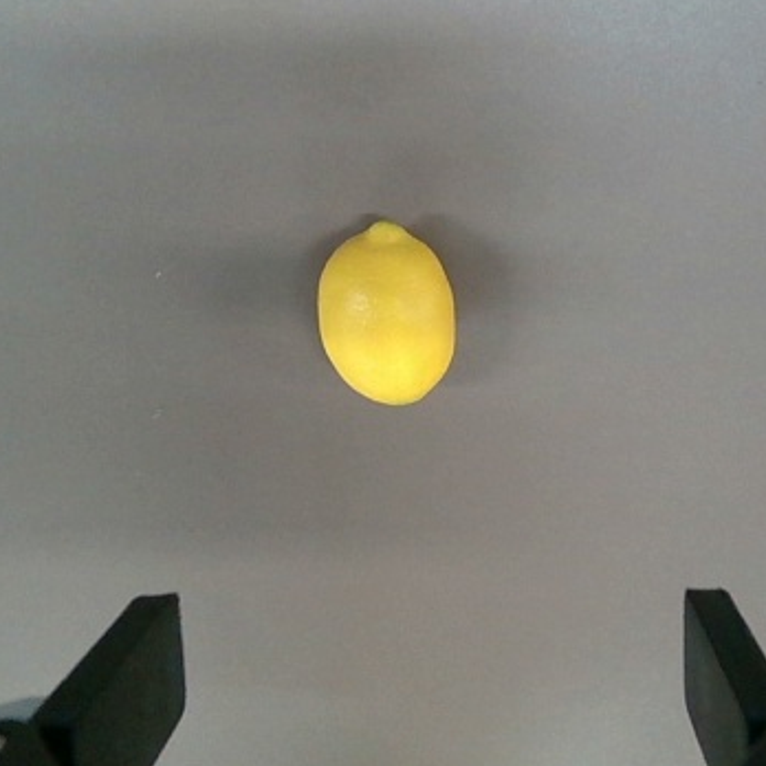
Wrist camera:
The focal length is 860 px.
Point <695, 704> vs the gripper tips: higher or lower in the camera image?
lower
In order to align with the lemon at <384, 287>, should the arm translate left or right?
left
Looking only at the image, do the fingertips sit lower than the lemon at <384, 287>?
yes
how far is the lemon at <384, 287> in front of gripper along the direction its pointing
about 0.236m
